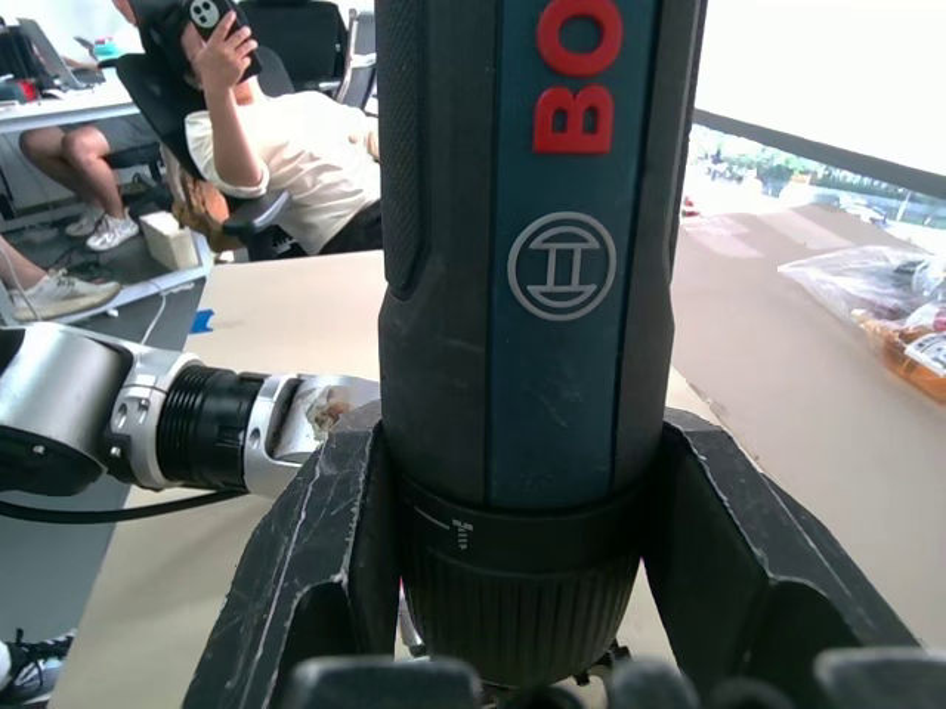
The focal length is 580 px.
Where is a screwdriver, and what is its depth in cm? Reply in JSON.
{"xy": [525, 297], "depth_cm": 6.2}
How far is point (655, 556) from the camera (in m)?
0.081
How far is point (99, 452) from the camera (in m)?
0.278
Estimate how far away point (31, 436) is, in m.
0.255
